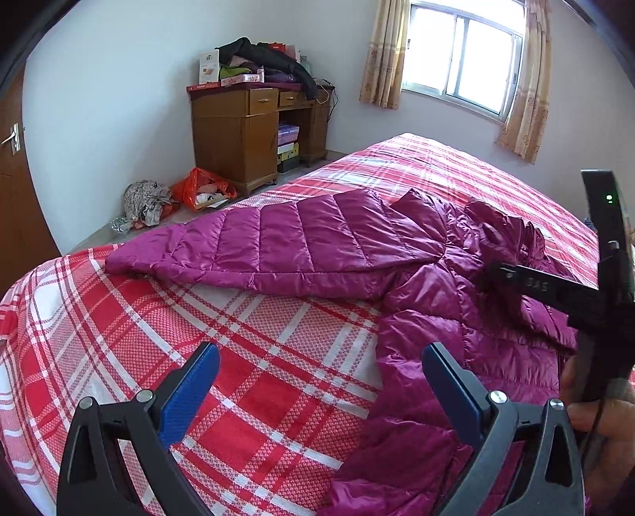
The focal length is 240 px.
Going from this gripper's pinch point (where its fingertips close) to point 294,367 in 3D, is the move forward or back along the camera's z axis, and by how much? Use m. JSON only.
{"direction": "forward", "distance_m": 0.030}

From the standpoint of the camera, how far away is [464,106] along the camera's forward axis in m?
1.392

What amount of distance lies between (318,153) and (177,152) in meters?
1.215

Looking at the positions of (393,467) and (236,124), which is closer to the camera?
(393,467)

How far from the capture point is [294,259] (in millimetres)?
212

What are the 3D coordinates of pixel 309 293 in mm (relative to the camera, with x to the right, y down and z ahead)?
(-9, 15, 197)

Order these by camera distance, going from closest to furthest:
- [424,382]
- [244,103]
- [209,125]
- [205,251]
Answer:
[424,382]
[205,251]
[244,103]
[209,125]

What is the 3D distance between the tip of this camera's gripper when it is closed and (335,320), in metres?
0.060

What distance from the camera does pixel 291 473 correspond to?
0.349 feet

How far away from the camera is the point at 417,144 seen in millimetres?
858

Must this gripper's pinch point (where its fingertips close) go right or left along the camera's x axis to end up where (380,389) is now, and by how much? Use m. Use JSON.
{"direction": "right", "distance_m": 0.041}

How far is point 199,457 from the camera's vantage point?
9.8 centimetres

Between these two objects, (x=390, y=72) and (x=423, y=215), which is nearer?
(x=423, y=215)

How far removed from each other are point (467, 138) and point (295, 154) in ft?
4.790

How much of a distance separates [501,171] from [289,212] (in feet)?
4.059

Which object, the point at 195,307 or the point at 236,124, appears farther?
the point at 236,124

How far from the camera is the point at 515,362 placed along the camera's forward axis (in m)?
0.151

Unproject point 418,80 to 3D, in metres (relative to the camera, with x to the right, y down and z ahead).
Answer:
(0.835, -1.651, 1.472)

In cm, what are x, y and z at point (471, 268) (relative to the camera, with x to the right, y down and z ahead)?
(16.2, -0.7, 22.9)

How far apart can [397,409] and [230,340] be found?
0.125m

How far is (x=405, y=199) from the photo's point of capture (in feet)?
0.978

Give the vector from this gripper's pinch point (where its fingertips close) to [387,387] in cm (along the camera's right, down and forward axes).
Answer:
(4.1, 3.4, 0.4)

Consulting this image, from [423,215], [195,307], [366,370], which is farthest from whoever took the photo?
[423,215]

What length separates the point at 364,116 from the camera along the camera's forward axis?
5.941 feet

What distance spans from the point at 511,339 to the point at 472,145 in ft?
6.846

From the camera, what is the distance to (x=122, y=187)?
1.070 m

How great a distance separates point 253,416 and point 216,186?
1521mm
